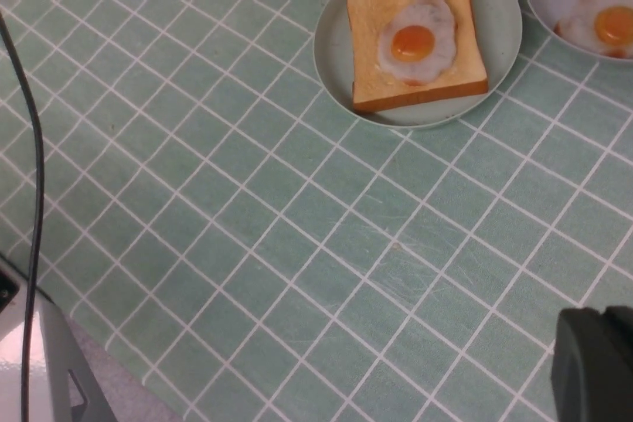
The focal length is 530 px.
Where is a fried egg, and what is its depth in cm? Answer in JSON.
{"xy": [417, 51], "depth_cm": 46.3}
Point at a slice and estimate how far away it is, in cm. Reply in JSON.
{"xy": [383, 92], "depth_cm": 46.4}
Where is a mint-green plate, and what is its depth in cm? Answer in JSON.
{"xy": [494, 41], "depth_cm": 47.6}
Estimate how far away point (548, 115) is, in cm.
45.2
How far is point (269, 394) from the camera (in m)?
0.414
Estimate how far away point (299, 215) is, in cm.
46.2
